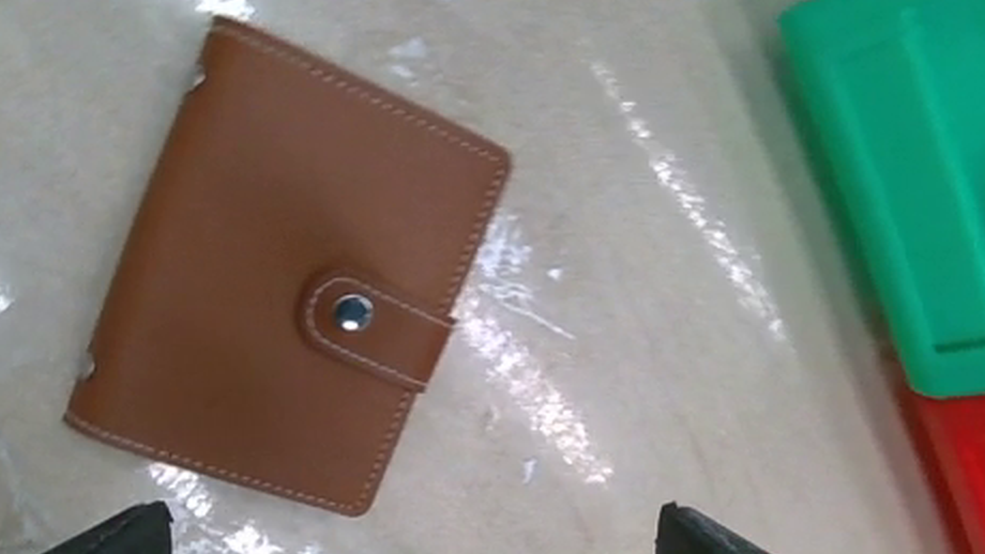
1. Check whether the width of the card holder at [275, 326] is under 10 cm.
yep
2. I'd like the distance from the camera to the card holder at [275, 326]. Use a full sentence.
The z-distance from the camera to the card holder at [275, 326] is 20.3 cm.
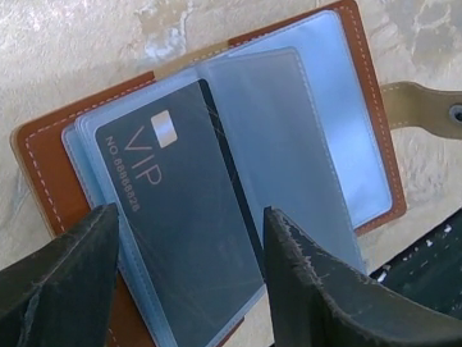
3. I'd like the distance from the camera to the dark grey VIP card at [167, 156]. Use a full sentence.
The z-distance from the camera to the dark grey VIP card at [167, 156] is 16.7 cm.
